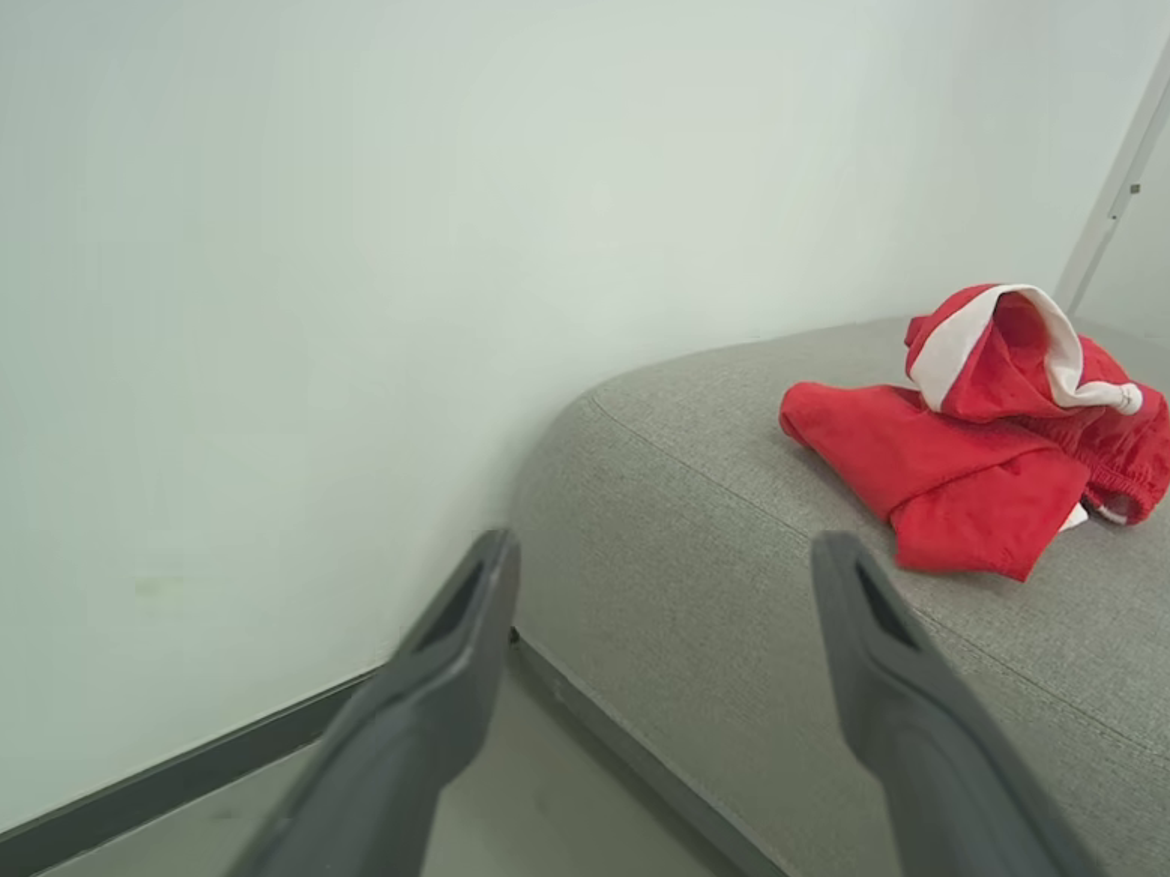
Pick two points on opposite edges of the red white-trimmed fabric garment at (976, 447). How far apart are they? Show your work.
Actual size ≈ 17.7 cm
Edge pixels: (872, 508), (1119, 366)
Size in pixels = √((1119 − 872)² + (508 − 366)²) = 285 px
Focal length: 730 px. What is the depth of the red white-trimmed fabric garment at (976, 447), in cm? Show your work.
Depth = focal length × actual size ÷ size in pixels = 730 × 17.7 ÷ 285 = 45.3 cm
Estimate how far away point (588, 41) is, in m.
0.485
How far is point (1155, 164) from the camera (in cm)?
136.3
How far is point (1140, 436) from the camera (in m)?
0.471
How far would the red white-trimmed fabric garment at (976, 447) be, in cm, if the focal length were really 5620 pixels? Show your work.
Depth = focal length × actual size ÷ size in pixels = 5620 × 17.7 ÷ 285 = 349.0 cm
